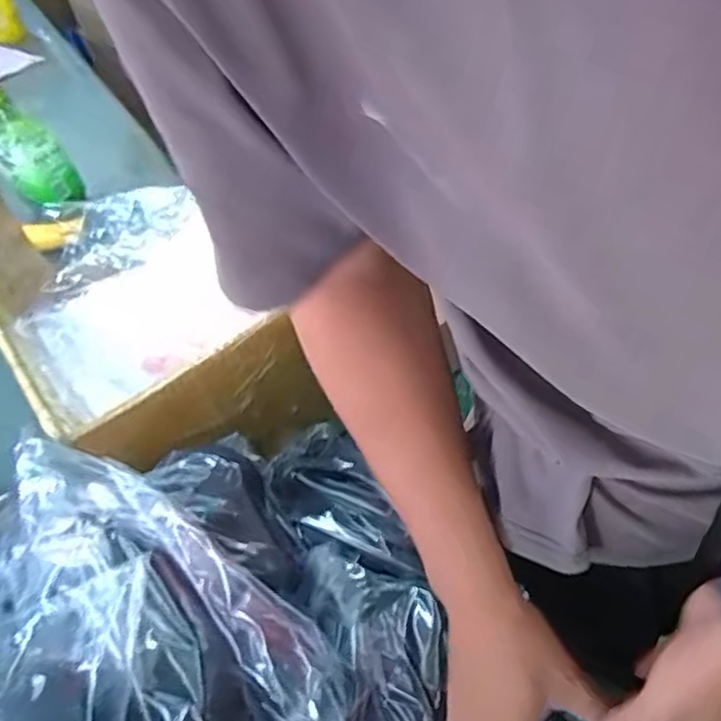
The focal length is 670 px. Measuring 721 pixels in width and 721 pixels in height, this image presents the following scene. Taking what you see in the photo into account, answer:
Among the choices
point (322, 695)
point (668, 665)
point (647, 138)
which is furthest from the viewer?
point (322, 695)

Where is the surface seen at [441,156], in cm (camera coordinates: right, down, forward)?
(3.1, -7.2, 23.5)

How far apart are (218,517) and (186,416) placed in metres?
0.111

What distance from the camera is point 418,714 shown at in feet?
1.751

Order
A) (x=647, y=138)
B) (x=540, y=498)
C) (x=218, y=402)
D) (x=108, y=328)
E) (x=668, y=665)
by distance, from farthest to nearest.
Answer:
(x=108, y=328) → (x=218, y=402) → (x=540, y=498) → (x=668, y=665) → (x=647, y=138)

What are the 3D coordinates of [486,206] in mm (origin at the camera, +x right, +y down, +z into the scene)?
(49, -58, 246)

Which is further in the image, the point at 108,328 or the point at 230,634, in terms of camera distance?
the point at 108,328

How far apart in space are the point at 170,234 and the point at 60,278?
0.471 feet

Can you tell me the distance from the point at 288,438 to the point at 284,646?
254 millimetres

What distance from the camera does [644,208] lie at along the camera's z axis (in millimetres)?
223

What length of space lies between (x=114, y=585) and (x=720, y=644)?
392 millimetres

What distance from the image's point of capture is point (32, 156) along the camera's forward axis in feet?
3.909

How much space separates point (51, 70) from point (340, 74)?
69.45 inches

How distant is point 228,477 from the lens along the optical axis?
622mm

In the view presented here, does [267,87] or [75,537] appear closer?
[267,87]

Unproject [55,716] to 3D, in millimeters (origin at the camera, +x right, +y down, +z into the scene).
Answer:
(-180, 222, 474)

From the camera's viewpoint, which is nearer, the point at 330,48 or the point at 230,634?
the point at 330,48

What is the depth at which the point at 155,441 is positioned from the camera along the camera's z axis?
67.1cm

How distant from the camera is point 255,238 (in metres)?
0.298

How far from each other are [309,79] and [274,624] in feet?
1.438

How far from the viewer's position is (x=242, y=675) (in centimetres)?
50.8

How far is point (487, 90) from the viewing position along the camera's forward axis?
206 mm

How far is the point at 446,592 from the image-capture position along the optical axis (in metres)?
0.462
